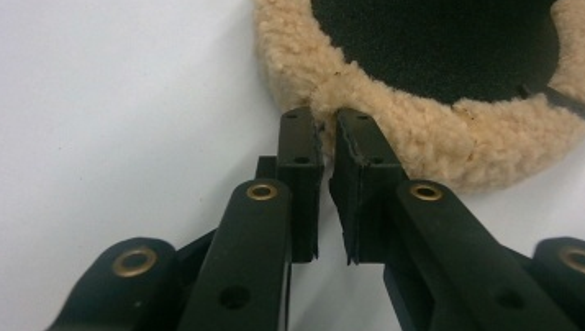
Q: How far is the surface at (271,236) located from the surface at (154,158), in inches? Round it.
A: The distance separating the surface at (271,236) and the surface at (154,158) is roughly 3in.
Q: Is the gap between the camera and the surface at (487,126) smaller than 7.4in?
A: yes
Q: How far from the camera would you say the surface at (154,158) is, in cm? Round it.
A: The distance between the lens and the surface at (154,158) is 12cm.
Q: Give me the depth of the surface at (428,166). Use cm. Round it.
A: The surface at (428,166) appears at a camera distance of 11cm.
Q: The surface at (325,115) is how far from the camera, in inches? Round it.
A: Looking through the camera, the surface at (325,115) is about 4in away.
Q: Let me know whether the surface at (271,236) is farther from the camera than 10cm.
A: no
